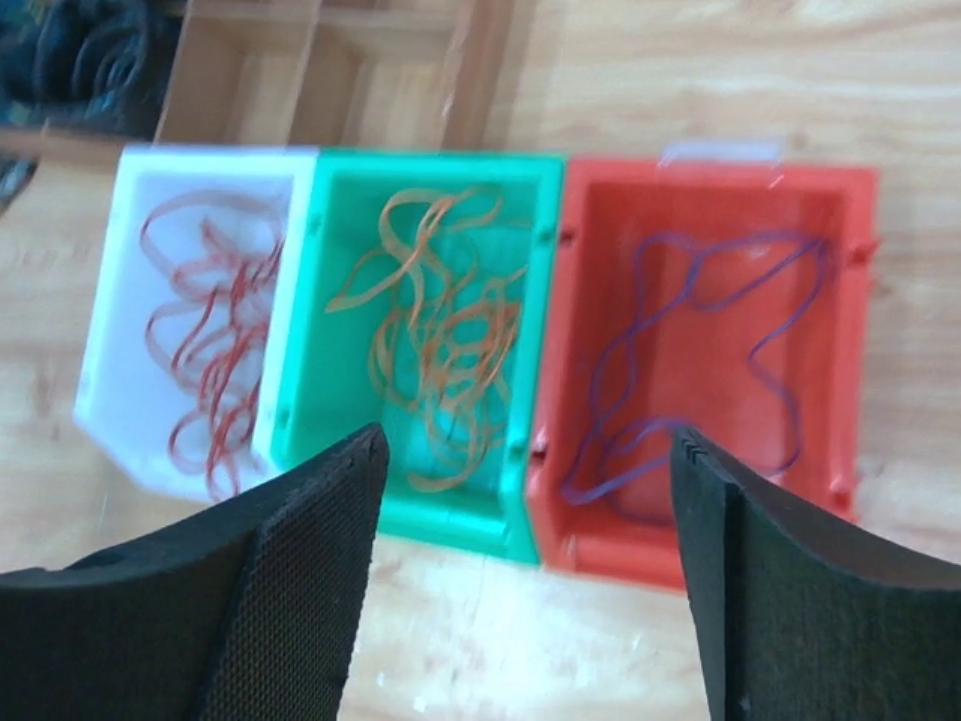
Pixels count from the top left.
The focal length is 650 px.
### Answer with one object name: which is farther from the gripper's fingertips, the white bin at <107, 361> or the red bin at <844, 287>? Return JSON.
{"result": "white bin"}

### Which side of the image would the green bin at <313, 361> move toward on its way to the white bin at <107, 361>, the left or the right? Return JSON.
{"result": "left"}

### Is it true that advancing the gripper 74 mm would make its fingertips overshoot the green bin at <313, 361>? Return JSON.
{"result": false}

